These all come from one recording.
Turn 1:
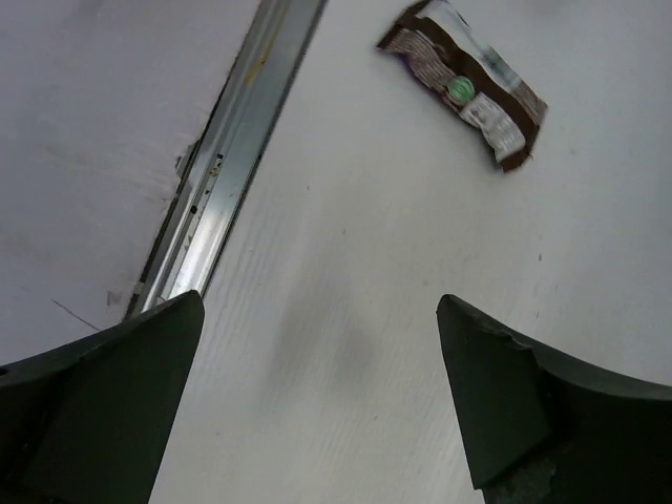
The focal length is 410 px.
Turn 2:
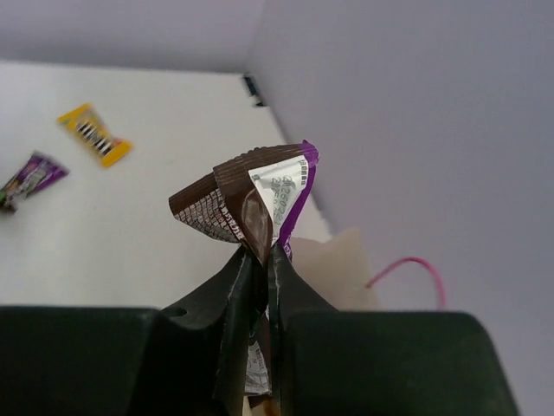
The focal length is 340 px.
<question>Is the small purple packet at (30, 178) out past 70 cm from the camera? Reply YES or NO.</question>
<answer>NO.</answer>
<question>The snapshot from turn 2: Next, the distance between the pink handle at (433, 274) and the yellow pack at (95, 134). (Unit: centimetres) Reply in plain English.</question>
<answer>roughly 63.1 cm</answer>
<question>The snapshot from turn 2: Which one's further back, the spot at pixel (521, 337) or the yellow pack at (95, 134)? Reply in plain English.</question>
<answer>The yellow pack at (95, 134) is the more distant one.</answer>
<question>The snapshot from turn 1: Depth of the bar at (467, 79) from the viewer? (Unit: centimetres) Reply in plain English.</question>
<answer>Maybe 27.3 cm.</answer>
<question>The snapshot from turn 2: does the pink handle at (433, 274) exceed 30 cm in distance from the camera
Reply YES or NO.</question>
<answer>YES.</answer>
